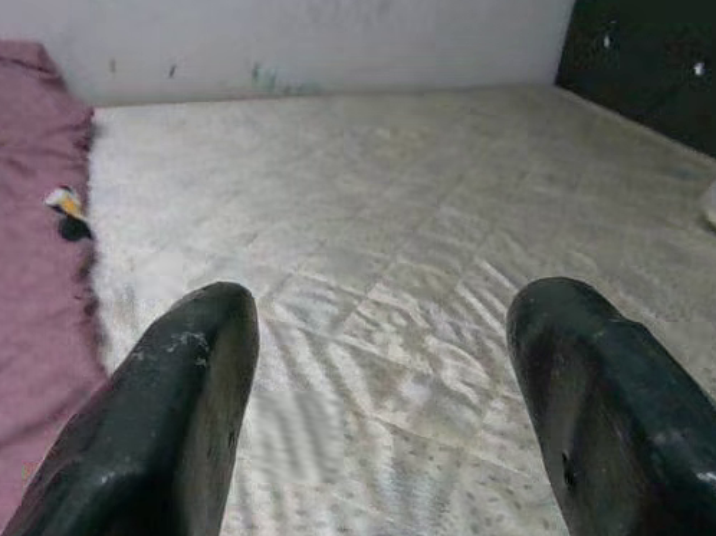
Measured from the camera, the closer of the point at column 207, row 223 and the point at column 683, row 158 is the point at column 207, row 223.
Looking through the camera, the point at column 269, row 326 is about 68 centimeters away.
The distance from the camera to the point at column 363, row 354 is 66 centimeters.
Between the point at column 269, row 326 and the point at column 161, row 384, the distance is 62 centimeters.
